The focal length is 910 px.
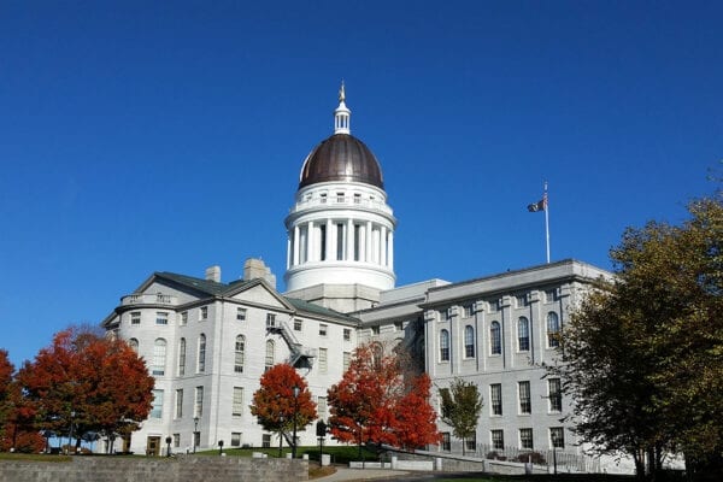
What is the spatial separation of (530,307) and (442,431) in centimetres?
1211

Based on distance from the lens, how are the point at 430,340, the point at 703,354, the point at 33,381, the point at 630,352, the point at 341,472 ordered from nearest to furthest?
the point at 703,354 → the point at 630,352 → the point at 341,472 → the point at 33,381 → the point at 430,340

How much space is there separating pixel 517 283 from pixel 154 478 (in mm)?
35808

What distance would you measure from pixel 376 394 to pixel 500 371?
42.0 ft

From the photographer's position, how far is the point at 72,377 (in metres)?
61.8

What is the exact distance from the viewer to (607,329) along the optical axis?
38.2 metres

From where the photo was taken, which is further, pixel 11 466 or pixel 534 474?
pixel 534 474

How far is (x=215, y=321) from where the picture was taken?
237ft

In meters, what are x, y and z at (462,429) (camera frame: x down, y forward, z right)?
(13.68, 66.31, 7.30)

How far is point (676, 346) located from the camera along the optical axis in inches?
1268

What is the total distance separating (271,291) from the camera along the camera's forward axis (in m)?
76.9

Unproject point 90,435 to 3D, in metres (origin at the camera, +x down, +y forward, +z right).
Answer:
(14.19, 66.62, -19.72)

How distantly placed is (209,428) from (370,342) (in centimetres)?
1548

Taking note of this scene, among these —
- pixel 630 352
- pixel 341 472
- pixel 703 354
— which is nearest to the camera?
pixel 703 354

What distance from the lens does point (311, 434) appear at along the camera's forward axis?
75.3m

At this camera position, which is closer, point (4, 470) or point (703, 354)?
point (703, 354)

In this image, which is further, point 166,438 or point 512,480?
point 166,438

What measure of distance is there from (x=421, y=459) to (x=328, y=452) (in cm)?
817

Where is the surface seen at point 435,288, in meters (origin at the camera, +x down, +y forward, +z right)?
(3.99, 76.56, 6.21)

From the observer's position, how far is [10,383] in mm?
64875

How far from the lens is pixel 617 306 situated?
37688 millimetres

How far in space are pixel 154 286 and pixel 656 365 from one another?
2143 inches

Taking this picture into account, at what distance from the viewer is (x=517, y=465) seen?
192ft
